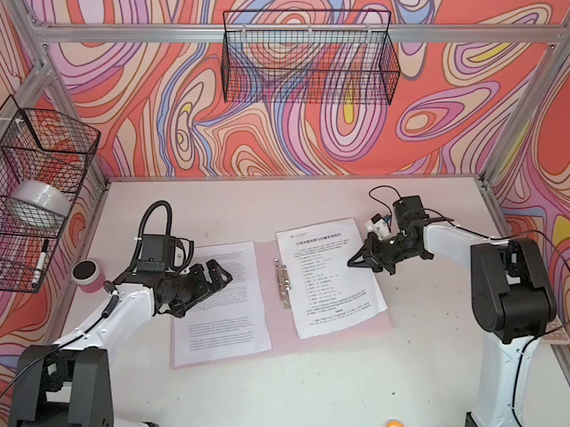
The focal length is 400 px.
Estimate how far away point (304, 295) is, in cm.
97.6
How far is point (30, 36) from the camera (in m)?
0.902
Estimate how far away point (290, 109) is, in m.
1.111
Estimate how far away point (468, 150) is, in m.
1.228
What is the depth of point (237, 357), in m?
0.888
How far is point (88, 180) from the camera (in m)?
1.216
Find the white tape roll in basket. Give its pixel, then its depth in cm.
(42, 204), 73.7 cm
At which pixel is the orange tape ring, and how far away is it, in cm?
(392, 425), 79.1 cm
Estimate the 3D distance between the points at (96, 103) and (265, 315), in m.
0.711
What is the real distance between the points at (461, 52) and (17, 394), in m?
1.097
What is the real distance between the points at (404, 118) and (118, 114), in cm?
79.0
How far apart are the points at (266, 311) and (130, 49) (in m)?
0.703
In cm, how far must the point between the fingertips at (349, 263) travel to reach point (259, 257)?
22.6
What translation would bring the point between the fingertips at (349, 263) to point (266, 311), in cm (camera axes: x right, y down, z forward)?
-20.2, 10.5, -6.1
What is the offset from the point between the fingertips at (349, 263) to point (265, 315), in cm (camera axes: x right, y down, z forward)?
-20.6, 11.3, -6.7
